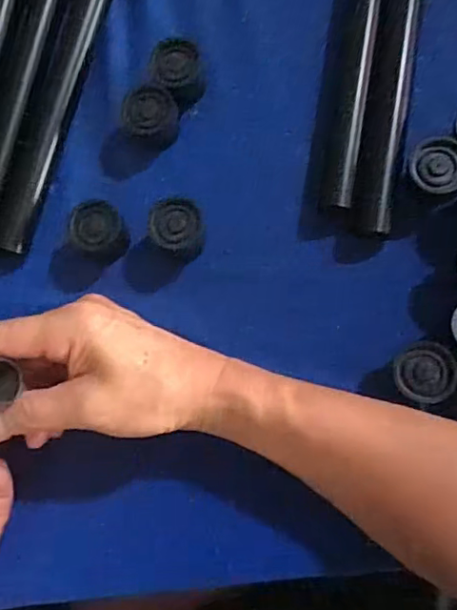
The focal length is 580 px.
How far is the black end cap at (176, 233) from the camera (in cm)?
37.6
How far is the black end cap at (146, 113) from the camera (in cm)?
38.8
